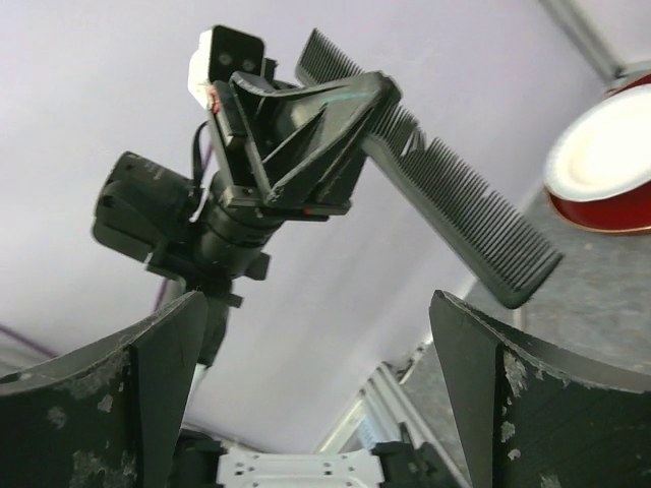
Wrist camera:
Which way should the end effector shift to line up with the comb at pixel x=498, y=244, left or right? right
